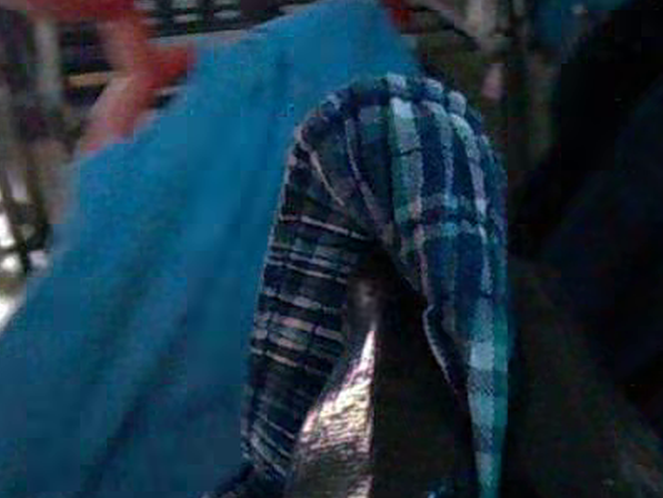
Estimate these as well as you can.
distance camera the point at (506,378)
0.059m

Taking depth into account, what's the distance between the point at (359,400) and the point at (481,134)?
0.029m

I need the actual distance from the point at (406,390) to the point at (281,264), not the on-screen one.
0.039m

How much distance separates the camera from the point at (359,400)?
0.060m

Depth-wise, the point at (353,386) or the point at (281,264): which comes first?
The point at (353,386)

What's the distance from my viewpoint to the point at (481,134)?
0.066m

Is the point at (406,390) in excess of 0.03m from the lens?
Yes

